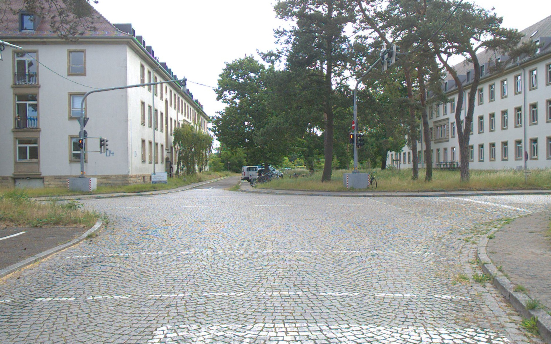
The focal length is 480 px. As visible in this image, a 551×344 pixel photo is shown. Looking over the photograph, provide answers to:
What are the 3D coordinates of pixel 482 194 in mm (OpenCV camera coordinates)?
(11365, 1169, 26084)

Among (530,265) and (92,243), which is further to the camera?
(92,243)

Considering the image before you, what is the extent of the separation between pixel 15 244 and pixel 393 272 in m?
7.69

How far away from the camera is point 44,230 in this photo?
37.4 ft

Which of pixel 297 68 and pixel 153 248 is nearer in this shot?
pixel 153 248

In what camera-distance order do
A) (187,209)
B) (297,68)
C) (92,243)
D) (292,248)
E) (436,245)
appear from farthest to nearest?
(297,68)
(187,209)
(92,243)
(436,245)
(292,248)

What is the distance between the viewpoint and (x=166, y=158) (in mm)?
57938

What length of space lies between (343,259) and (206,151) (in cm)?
5227

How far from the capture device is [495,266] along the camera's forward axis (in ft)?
23.6

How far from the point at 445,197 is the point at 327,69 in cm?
1472

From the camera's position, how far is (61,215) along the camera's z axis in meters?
12.4

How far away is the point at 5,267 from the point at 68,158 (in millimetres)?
34951

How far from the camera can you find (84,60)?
40113 mm

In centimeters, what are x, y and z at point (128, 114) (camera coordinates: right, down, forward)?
(-1248, -463, 4036)

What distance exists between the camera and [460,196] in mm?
23828

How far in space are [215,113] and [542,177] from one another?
103ft

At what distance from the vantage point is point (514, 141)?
176ft

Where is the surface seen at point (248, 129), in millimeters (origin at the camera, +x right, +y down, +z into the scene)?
(-2756, -4121, 48639)

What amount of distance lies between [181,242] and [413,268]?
4.83 m

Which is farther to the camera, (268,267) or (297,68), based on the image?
(297,68)

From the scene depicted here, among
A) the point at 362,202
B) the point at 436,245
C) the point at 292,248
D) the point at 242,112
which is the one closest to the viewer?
the point at 292,248

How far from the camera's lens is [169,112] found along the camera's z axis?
195ft

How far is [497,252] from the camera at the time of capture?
8356 millimetres
